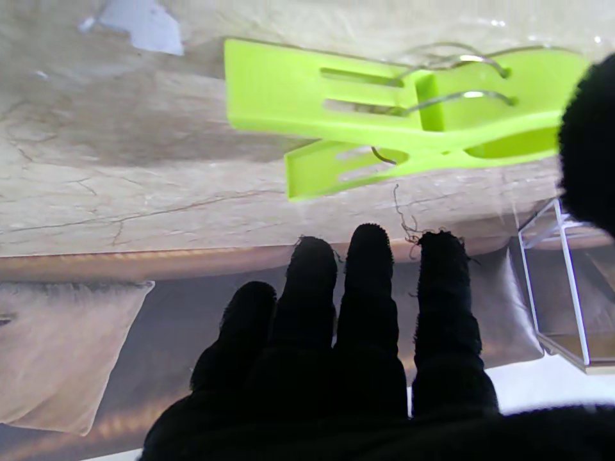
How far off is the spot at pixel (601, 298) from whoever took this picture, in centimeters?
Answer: Its depth is about 71.2 cm.
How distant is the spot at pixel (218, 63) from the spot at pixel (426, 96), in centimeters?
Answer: About 7.6 cm apart.
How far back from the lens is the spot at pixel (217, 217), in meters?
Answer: It's 0.335 m away.
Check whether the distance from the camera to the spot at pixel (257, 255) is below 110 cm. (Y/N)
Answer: Y
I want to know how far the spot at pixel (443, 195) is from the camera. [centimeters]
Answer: Looks like 32.4 cm.
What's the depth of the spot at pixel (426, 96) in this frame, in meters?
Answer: Estimated at 0.128 m.
